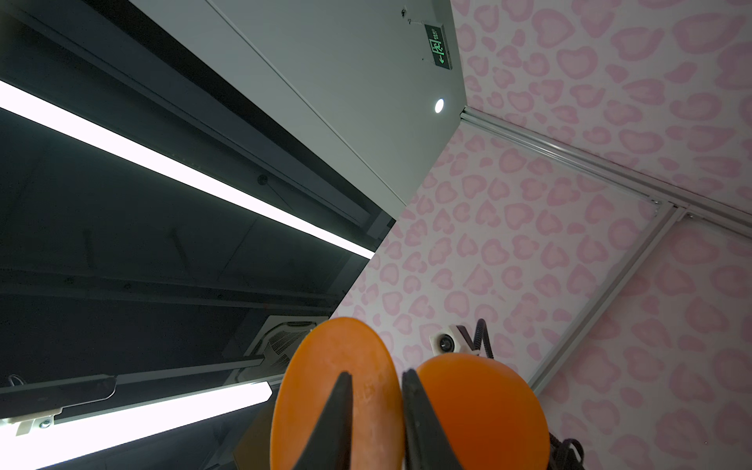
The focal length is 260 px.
[INFO] the foot disc at (318, 367) horizontal side vs hand: left
[INFO] depth at the foot disc at (318, 367): 11 centimetres
